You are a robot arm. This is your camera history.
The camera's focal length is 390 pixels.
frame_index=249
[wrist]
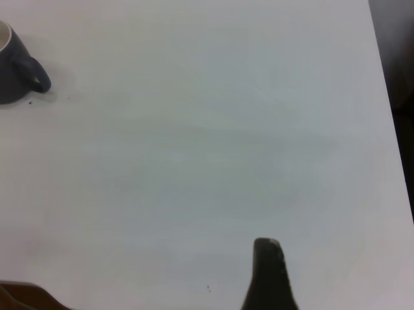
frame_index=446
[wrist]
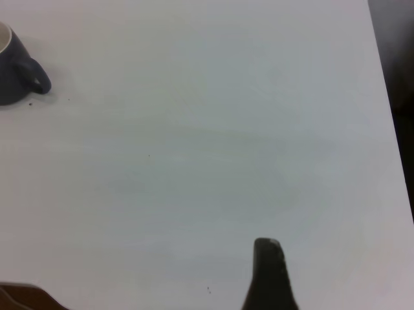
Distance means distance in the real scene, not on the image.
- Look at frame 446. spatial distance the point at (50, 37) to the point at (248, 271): 46 cm.
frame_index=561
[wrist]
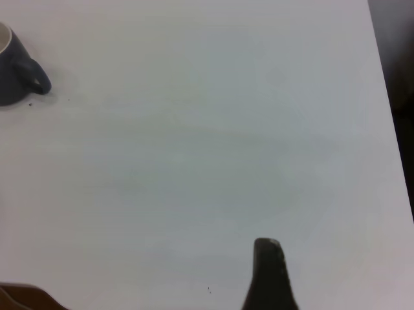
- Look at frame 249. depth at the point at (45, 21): 64 cm.
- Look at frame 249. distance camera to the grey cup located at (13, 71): 51 cm.
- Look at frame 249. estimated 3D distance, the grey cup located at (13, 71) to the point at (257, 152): 34 cm.
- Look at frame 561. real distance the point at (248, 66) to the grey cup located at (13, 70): 33 cm.
